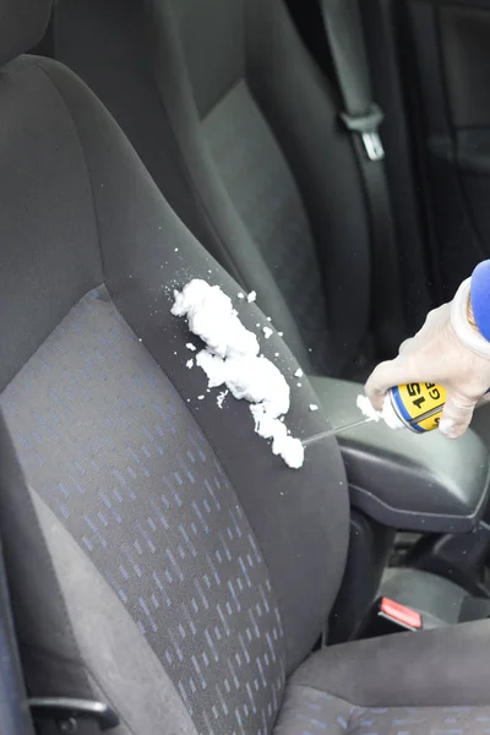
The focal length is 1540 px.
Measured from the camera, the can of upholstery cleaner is 1.5 metres away.
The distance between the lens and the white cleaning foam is 1.6 metres.
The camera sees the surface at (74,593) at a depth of 1.3 metres.
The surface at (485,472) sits 1.8 metres from the camera.
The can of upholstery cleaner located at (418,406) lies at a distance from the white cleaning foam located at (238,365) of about 0.2 metres.
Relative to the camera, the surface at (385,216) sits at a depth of 2.3 metres.
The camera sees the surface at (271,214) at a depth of 2.1 metres.
